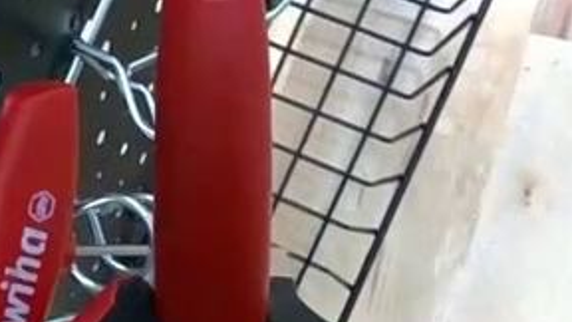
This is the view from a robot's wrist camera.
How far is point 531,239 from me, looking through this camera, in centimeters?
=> Maybe 39.0 cm.
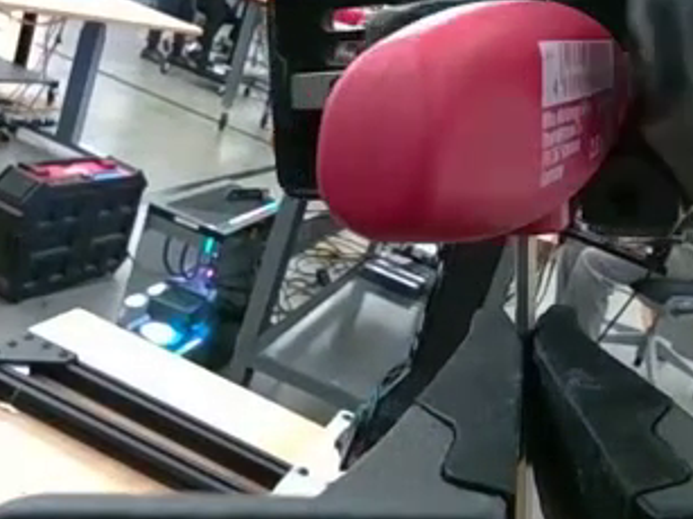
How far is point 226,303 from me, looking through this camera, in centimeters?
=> Maybe 222.4 cm.
